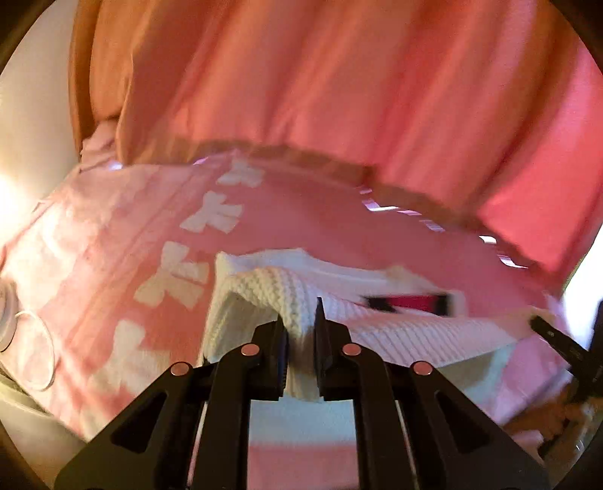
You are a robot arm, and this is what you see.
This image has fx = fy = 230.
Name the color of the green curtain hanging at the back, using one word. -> Reddish-orange
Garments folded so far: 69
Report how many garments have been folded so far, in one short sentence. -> So far, 69 garments have been folded.
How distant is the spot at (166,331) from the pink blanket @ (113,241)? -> about 7.4 inches
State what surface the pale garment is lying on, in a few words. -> Pink fabric with white bows
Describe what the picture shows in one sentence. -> A black gripper is over a pale, partly folded garment lying on pink fabric with white bow shapes, with a reddish-orange curtain hanging behind it and another black gripper at the right edge.
